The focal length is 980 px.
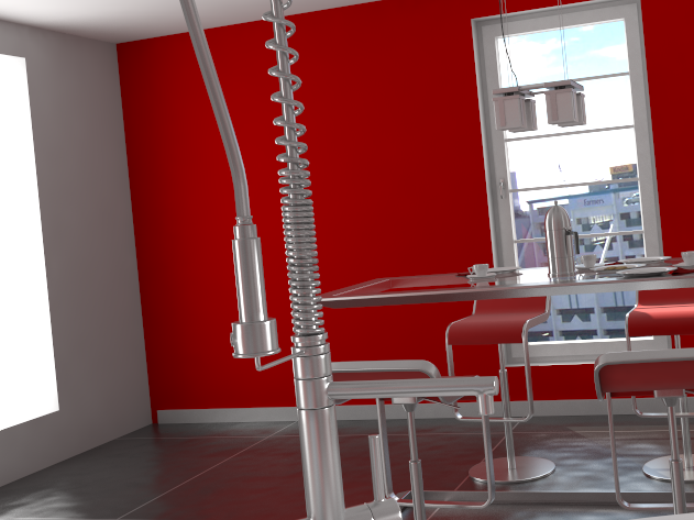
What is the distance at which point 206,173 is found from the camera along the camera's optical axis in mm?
6539

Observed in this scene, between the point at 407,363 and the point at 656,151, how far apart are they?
3.06 m

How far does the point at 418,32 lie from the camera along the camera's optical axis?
588 centimetres

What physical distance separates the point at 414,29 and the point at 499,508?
302 centimetres

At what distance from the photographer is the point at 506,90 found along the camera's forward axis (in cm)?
362

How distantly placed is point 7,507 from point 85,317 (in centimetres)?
146

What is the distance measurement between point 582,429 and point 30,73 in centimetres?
383

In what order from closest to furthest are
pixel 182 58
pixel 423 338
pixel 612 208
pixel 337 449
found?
pixel 337 449, pixel 612 208, pixel 423 338, pixel 182 58

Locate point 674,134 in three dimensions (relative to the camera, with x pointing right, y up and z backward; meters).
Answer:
(1.85, 0.70, -5.34)

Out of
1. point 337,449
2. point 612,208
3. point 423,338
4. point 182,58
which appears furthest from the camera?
point 182,58

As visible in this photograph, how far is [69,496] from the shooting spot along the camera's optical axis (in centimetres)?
519

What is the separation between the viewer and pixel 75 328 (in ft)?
20.3

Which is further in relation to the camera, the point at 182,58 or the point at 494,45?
the point at 182,58

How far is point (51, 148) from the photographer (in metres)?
6.08

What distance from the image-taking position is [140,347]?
6.79m

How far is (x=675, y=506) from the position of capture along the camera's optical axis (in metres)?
2.87

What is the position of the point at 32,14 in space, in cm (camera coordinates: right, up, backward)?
(-179, 140, -568)

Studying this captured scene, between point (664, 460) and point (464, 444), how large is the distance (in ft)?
3.78

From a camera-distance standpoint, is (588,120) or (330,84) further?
(330,84)

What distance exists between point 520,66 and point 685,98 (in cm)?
101

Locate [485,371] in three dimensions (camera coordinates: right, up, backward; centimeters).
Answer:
(84, -67, -590)

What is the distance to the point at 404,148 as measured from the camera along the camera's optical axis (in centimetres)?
598
